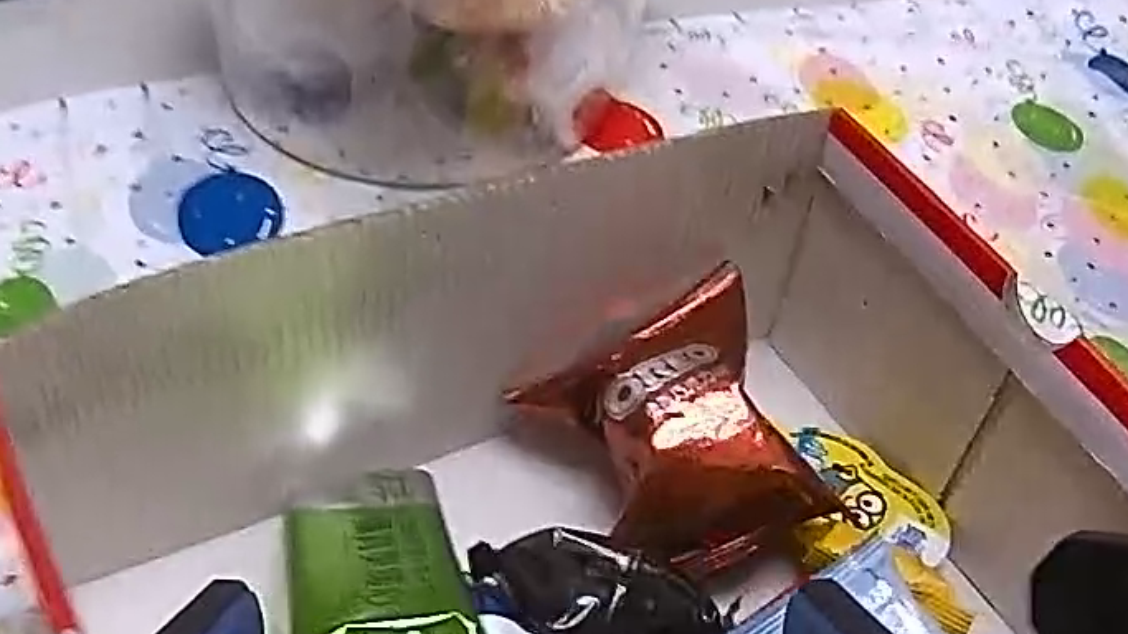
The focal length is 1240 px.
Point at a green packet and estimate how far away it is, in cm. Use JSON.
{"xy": [377, 583], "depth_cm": 29.8}
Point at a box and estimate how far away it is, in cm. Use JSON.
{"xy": [157, 428], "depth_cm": 33.2}
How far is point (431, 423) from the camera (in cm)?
39.2
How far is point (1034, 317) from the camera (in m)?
0.340
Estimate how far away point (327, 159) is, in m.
0.511
